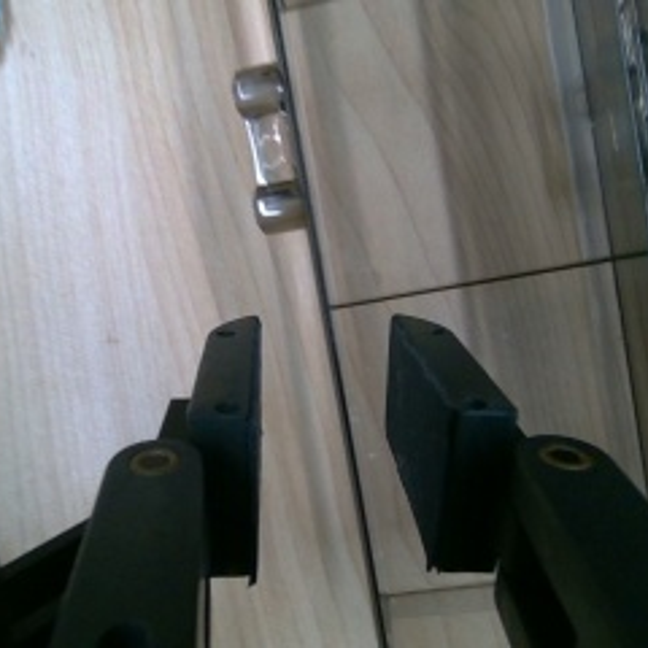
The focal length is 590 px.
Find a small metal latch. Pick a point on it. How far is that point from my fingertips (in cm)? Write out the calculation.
Where the fingertips would meet: at (323, 358), depth: about 11.2 cm
Small metal latch: at (260, 85), depth: about 12.4 cm
Ahead = object depth - fingertip depth = 12.4 - 11.2 = 1.2 cm
Right of the fingertips: about -1.2 cm
Down from the fingertips: about -5.7 cm
Straight-line distance = sqrt(ahead^2 + right^2 + down^2) = sqrt(1.2^2 + (-1.2)^2 + (-5.7)^2) = 5.9 cm
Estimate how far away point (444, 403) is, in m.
0.076
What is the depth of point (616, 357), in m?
0.168
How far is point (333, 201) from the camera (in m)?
0.164
